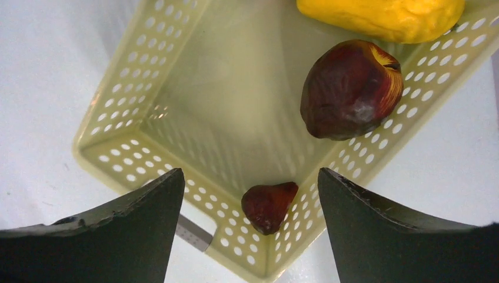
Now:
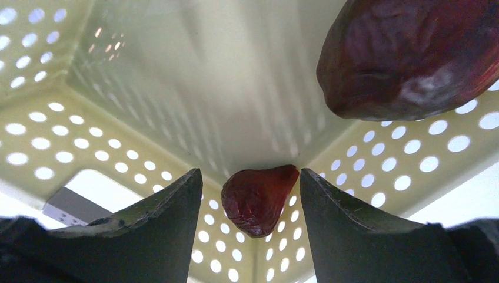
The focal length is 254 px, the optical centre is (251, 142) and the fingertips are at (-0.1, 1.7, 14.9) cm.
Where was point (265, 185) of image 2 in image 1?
[273, 196]
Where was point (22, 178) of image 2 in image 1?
[121, 179]
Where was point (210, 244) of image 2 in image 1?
[234, 237]
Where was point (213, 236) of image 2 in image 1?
[235, 232]
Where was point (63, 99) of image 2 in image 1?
[138, 138]
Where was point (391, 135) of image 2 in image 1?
[353, 149]
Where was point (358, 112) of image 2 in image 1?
[325, 132]
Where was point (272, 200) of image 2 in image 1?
[279, 206]
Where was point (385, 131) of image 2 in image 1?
[350, 147]
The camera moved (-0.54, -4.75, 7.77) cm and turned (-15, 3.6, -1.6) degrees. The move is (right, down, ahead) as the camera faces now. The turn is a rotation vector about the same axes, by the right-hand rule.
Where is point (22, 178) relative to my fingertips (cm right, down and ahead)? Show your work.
Match in image 1: (121, 179)
Lens distortion: small
Corrected for the turn = (121, 179) rotated by (15, -3.6, 1.6) degrees = (100, 108)
Parallax in x = 100 - 22 = 78 px
Pixels from centre = 100 - 251 = -151 px
Depth = (focal length * move right - pixels from centre * move ahead) / parallax = (254 * (-0.54) - (-151) * 7.77) / 78 = (-137.16 - (-1173.27)) / 78 = 1036.11 / 78 = 13.3 cm
Right of the camera ≈ -12.2 cm
Down from the camera ≈ 1.9 cm
Offset = (right, down, depth) - fingertips = (-12.2, 1.9, 13.3) - (-0.1, 1.7, 14.9) = (-12.1, 0.2, -1.6) cm
Between the fingers? no
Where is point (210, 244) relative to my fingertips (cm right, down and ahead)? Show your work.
Match in image 1: (234, 237)
Lens distortion: small
Corrected for the turn = (234, 237) rotated by (15, -3.6, 1.6) degrees = (218, 166)
Parallax in y = 166 - 244 = -78 px
Pixels from centre = 166 - 142 = 24 px
Depth = (focal length * move down - pixels from centre * move ahead) / parallax = (254 * (-4.75) - 24 * 7.77) / (-78) = (-1206.5 - 186.48) / (-78) = -1392.98 / (-78) = 17.9 cm
Right of the camera = (x - centre x) * depth / focal length = (210 - 251) * 17.9 / 254 = -2.9 cm
Down from the camera = (y - centre y) * depth / focal length = (244 - 142) * 17.9 / 254 = 7.2 cm
Offset = (right, down, depth) - fingertips = (-2.9, 7.2, 17.9) - (-0.1, 1.7, 14.9) = (-2.8, 5.5, 3.0) cm
Between the fingers? no
